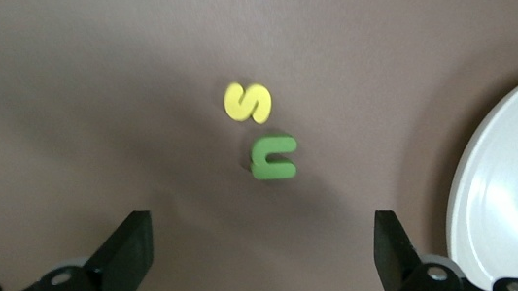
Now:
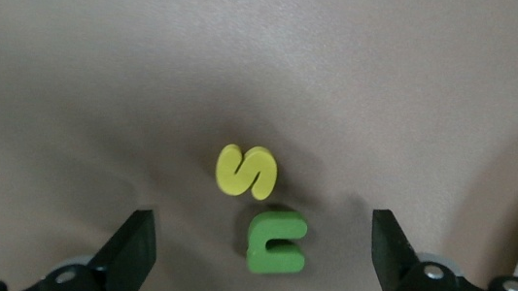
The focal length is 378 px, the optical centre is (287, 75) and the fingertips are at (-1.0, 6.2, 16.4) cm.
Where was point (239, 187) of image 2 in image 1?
[243, 114]
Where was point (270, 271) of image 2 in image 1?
[270, 177]
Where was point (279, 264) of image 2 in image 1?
[276, 172]
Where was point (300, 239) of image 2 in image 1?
[291, 152]
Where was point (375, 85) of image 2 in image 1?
[344, 32]
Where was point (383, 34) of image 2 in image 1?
out of view
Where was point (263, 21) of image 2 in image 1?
out of view
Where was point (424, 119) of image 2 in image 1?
[383, 58]
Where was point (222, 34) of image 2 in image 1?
out of view
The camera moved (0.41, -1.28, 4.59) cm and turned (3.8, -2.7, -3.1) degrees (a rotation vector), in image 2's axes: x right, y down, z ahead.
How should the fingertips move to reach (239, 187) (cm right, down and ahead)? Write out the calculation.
In image 1: (243, 114)
Lens distortion: small
Corrected for the turn = (243, 114) rotated by (-3.8, 2.7, 3.1) degrees = (258, 137)
Parallax in y = 137 − 187 = -50 px
Pixels from centre = 137 − 75 = 62 px
Depth = (focal length × move down − pixels from centre × move ahead) ÷ parallax = (378 × (-1.28) − 62 × 4.59) ÷ (-50) = (-483.84 − 284.58) ÷ (-50) = -768.42 ÷ (-50) = 15.4 cm
Right of the camera = (x − centre x) × depth ÷ focal length = (239 − 287) × 15.4 ÷ 378 = -2.0 cm
Down from the camera = (y − centre y) × depth ÷ focal length = (187 − 75) × 15.4 ÷ 378 = 4.6 cm
Offset = (right, down, depth) − fingertips = (-2.0, 4.6, 15.4) − (-1.0, 6.2, 16.4) = (-1.0, -1.6, -1.0) cm
Would closing now pinch that exact spot? maybe
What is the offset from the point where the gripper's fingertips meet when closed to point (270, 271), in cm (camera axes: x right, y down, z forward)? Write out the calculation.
In image 1: (270, 177)
Lens distortion: small
Corrected for the turn = (270, 177) rotated by (-3.8, 2.7, 3.1) degrees = (281, 204)
Parallax in y = 204 − 271 = -67 px
Pixels from centre = 204 − 75 = 129 px
Depth = (focal length × move down − pixels from centre × move ahead) ÷ parallax = (378 × (-1.28) − 129 × 4.59) ÷ (-67) = (-483.84 − 592.11) ÷ (-67) = -1075.95 ÷ (-67) = 16.1 cm
Right of the camera = (x − centre x) × depth ÷ focal length = (270 − 287) × 16.1 ÷ 378 = -0.7 cm
Down from the camera = (y − centre y) × depth ÷ focal length = (271 − 75) × 16.1 ÷ 378 = 8.3 cm
Offset = (right, down, depth) − fingertips = (-0.7, 8.3, 16.1) − (-1.0, 6.2, 16.4) = (0.3, 2.1, -0.3) cm
Would closing now pinch that exact spot? no
